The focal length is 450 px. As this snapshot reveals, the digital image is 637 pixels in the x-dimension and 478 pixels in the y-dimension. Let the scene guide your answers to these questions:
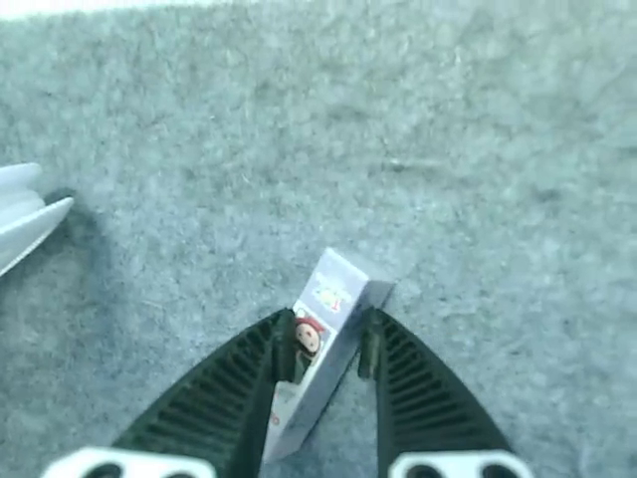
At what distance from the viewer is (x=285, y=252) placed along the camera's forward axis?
0.137 meters

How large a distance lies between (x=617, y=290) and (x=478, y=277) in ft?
0.106

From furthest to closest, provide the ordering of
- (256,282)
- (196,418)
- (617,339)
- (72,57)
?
(72,57)
(256,282)
(617,339)
(196,418)

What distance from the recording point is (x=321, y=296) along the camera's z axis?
0.388 ft

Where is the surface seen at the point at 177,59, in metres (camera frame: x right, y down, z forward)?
(-0.050, -0.059, 0.148)

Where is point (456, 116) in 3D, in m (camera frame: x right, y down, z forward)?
(0.034, -0.033, 0.121)

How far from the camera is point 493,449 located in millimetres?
79

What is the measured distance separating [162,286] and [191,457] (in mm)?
86

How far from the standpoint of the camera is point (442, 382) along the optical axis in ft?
0.319

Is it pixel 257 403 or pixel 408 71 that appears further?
pixel 408 71

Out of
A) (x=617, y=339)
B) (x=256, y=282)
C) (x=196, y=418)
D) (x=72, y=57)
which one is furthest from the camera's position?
(x=72, y=57)

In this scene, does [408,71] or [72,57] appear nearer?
[408,71]

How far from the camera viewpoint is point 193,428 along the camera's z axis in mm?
83

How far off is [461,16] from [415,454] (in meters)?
0.108

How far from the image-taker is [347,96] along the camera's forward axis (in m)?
0.130

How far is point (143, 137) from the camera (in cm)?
15.3

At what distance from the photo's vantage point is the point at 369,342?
111 mm

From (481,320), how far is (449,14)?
0.271ft

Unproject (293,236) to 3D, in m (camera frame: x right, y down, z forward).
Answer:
(-0.011, -0.001, 0.136)

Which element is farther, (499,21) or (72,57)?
(72,57)

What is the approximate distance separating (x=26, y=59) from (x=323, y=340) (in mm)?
156

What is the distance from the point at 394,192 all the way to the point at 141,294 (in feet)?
0.304

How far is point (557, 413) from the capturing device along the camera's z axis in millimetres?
115
